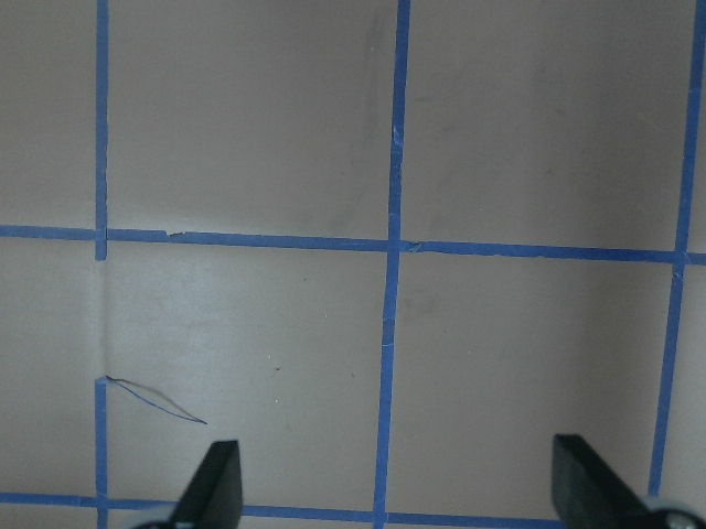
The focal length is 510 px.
pixel (x=209, y=445) depth (from camera) = 45 centimetres
camera range to pixel (x=406, y=382) = 44 centimetres
pixel (x=440, y=223) depth from viewpoint = 43 centimetres
